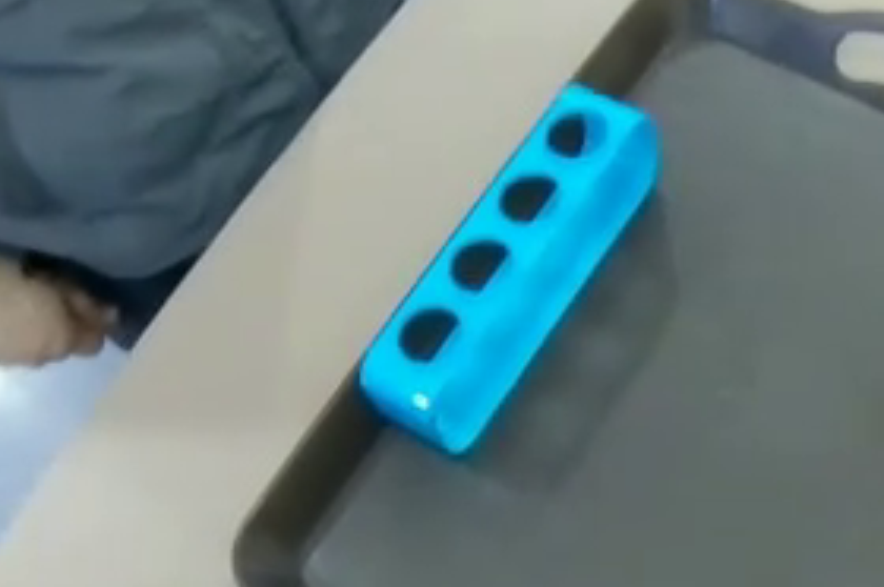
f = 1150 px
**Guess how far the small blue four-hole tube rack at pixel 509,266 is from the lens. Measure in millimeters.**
Approximately 478 millimeters.

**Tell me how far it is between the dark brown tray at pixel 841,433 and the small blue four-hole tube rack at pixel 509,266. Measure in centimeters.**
Close to 16.1 centimeters.

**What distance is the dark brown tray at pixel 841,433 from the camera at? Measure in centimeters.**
I'd say 48.5 centimeters.

